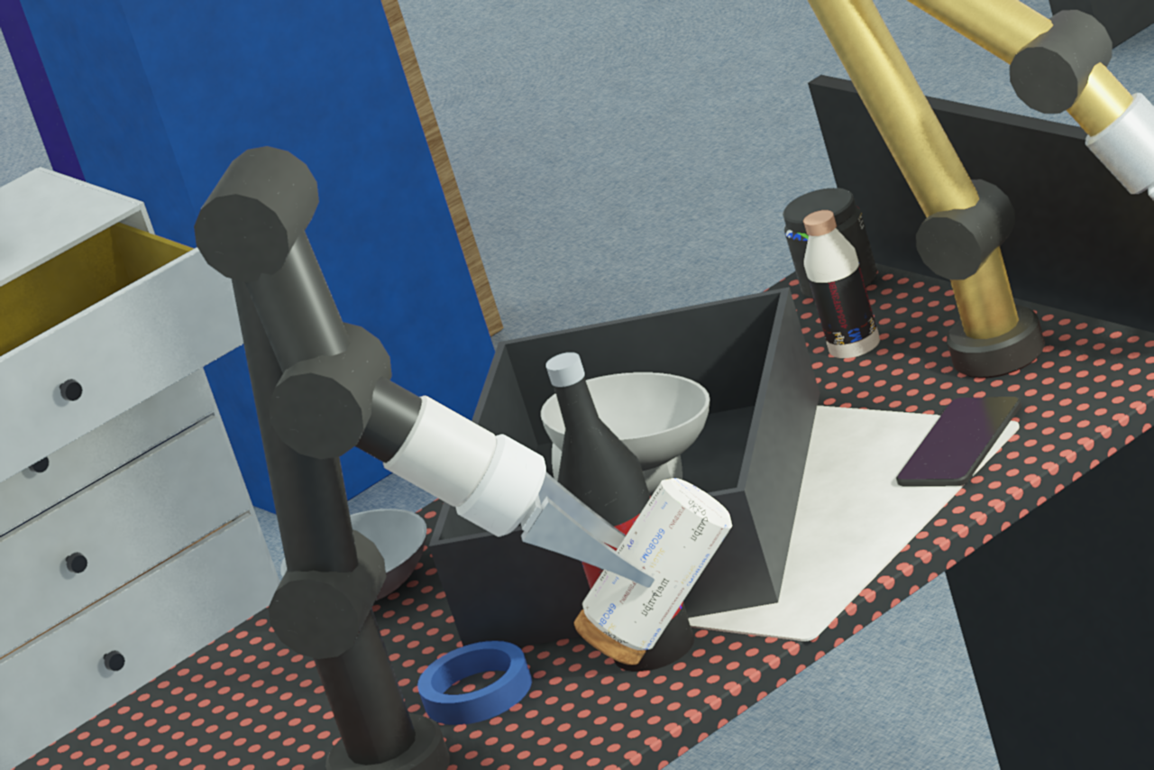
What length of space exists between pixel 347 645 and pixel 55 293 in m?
1.87

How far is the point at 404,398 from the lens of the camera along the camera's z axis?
11.566 feet

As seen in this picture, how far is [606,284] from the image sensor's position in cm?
663.3

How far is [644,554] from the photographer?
3.57 m

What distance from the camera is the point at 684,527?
3.56m

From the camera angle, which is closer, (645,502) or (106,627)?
(645,502)

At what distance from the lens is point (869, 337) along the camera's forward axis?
4.26 metres

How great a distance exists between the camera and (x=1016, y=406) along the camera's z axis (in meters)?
4.05

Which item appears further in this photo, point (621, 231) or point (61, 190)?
point (621, 231)

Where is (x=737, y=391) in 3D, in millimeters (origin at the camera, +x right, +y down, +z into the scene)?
(159, 7, 4207)

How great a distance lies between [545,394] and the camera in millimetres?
4240

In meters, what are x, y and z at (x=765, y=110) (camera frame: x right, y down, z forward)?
(0.314, -0.456, 7.066)

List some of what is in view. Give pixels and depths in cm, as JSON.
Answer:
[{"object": "bottle", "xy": [838, 288], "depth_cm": 422.4}]

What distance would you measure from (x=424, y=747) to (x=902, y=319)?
824 mm

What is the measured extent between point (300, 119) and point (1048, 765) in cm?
177.6

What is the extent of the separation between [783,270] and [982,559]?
1.90 meters

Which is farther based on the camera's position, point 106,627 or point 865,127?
point 106,627

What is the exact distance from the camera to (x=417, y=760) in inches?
146.66
